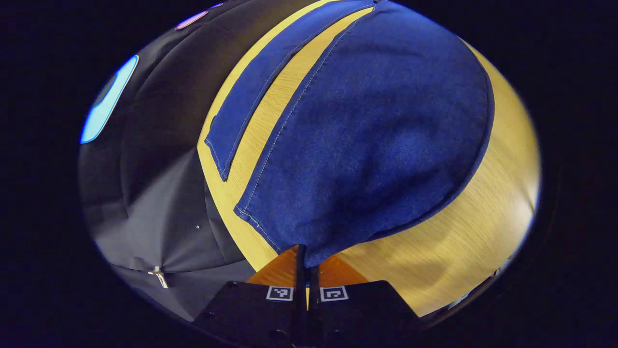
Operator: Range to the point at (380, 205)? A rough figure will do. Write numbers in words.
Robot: Ten centimetres
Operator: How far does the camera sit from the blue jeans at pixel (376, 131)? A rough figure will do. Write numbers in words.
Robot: Ten centimetres
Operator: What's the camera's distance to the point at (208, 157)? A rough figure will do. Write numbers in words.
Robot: Thirty-four centimetres
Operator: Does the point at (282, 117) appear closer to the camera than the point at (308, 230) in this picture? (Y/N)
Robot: N
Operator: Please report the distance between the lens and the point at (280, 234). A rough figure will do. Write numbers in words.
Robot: Sixteen centimetres
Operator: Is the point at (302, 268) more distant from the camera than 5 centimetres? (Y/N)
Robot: Y
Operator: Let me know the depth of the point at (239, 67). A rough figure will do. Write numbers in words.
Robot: Thirty-two centimetres
